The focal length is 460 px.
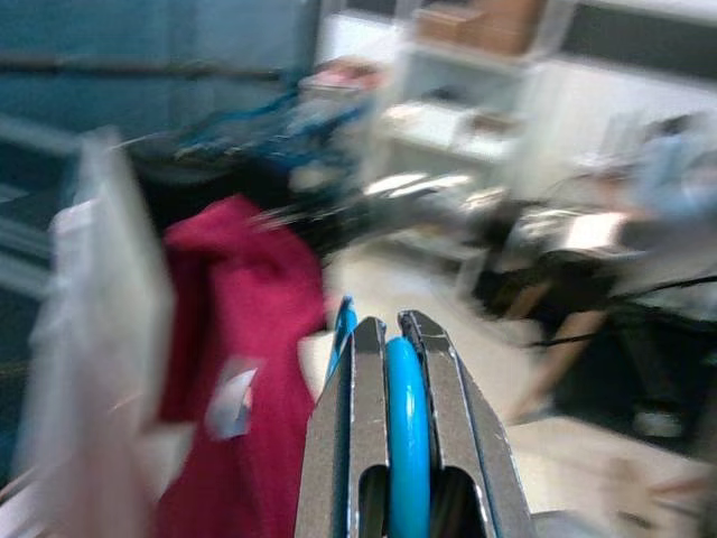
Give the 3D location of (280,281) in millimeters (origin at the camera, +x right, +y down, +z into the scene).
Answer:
(-58, 10, 322)

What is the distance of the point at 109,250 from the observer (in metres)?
0.496

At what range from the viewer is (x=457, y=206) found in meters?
0.429

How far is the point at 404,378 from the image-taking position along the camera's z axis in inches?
3.03

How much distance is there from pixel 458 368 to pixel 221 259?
26.3 centimetres

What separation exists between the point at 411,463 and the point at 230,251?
0.892ft

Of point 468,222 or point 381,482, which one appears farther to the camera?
point 468,222

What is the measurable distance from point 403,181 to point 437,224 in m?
0.053

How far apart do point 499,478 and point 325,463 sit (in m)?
0.025

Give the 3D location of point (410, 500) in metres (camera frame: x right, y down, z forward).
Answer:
(0.007, 0.033, 0.063)

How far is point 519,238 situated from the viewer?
40.4 cm

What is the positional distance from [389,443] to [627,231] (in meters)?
0.369

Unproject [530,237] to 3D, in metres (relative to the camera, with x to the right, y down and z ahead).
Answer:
(0.148, -0.026, 0.394)

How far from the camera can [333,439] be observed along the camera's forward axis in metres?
0.071

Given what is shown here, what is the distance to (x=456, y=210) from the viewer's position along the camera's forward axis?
430mm

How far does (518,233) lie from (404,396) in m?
0.361

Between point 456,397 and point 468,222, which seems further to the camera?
point 468,222

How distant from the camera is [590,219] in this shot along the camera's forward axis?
15.04 inches

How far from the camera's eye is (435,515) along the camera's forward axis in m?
0.069

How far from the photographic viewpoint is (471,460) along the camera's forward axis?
66 mm
